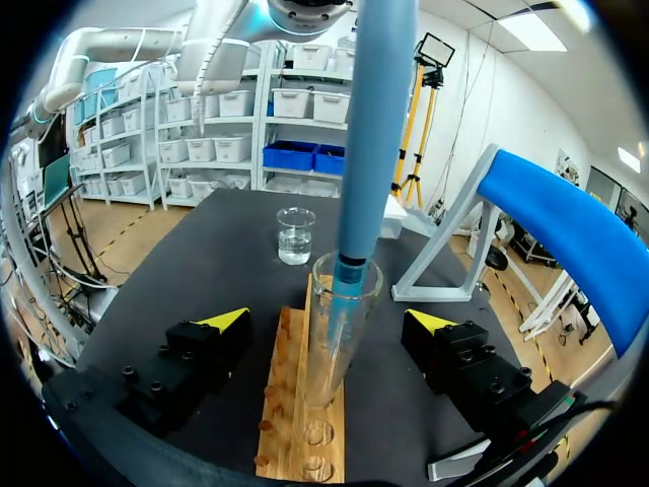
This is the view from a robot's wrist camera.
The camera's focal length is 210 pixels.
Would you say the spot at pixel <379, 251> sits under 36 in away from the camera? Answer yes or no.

yes

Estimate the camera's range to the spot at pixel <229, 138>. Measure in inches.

~60.9 in

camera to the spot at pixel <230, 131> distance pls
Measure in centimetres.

~191.8 cm

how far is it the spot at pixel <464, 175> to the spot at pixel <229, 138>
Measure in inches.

~102.6 in

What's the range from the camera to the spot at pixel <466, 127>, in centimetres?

~186.9 cm

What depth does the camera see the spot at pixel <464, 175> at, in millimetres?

~2182 mm

